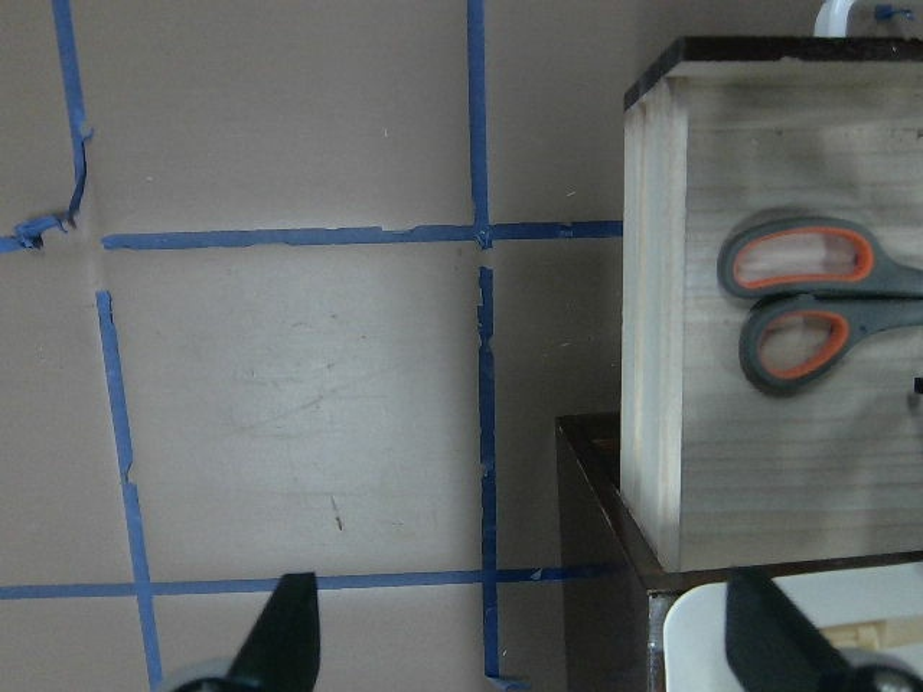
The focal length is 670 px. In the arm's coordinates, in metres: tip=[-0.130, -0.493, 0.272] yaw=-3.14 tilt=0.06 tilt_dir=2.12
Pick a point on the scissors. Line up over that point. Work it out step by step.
Scissors: pixel (841, 299)
Going straight down, the gripper lands at: (472, 364)
Offset right in the picture ~ 0.168 m
Offset up in the picture ~ 0.051 m
Picture right, in the arm's axes = (cos(yaw), sin(yaw)) = (cos(-3.14), sin(-3.14)) = (-1.000, -0.002)
Picture up, in the arm's axes = (-sin(yaw), cos(yaw)) = (0.002, -1.000)
Move = offset right * picture right + offset up * picture up = 0.168 * (-1.000, -0.002) + 0.051 * (0.002, -1.000) = (-0.168, -0.051) m
Target = tip + move = (-0.130, -0.493) + (-0.168, -0.051) = (-0.298, -0.544) m
Distance to move = sqrt((-0.168)**2 + (-0.051)**2) = 0.176 m
Lined up before moving (within 0.02 m)? 0.176 >= 0.02, so no
